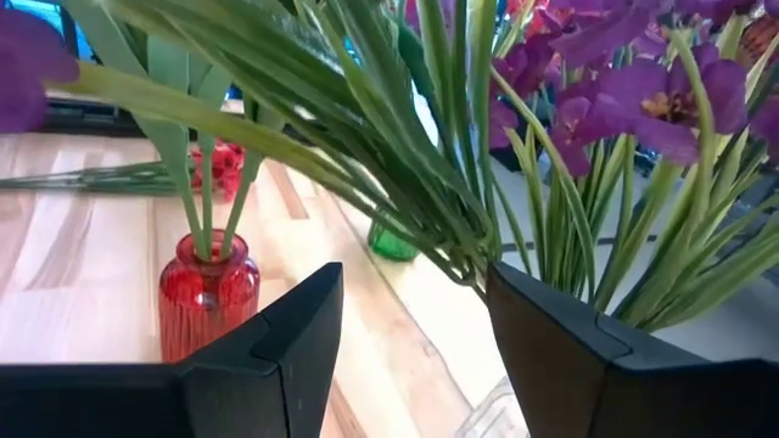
To bring the red vase seen at [209, 290] to the horizontal middle of the image, push it to the right.
Moving the red vase seen at [209, 290] over to the green vase seen at [398, 253] requires a horizontal shift in the frame to the right.
toward the green vase seen at [398, 253], the camera-relative depth direction for the red vase seen at [209, 290]: farther
